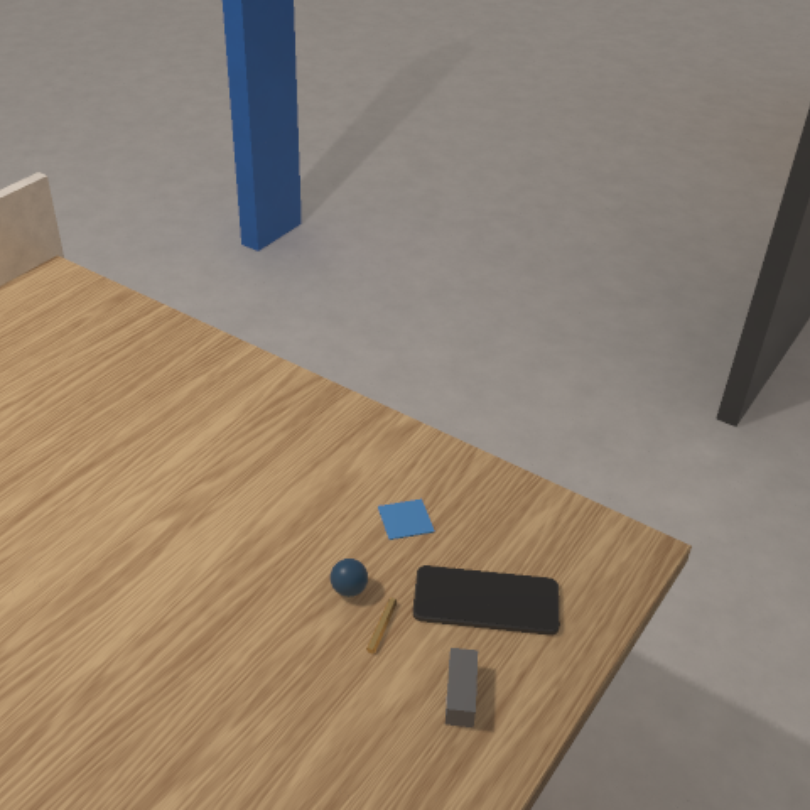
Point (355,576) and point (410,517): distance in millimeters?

About 136 millimetres

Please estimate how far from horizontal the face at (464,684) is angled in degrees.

About 0°

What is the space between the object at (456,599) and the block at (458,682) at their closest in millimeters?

About 46 millimetres

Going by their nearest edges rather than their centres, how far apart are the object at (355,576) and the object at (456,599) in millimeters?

About 50 millimetres

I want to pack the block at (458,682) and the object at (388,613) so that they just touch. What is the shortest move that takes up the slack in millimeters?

About 71 millimetres

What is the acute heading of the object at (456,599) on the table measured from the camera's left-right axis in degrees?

About 5°

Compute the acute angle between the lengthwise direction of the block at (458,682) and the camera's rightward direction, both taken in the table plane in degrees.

About 85°

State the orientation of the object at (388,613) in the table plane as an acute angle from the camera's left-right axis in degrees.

About 71°

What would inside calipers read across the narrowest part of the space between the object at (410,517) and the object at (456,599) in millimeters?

About 50 millimetres

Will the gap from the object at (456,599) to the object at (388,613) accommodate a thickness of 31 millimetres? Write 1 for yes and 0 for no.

0

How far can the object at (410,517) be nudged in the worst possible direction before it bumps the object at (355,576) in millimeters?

About 66 millimetres

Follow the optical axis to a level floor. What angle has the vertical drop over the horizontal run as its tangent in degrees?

About 39°

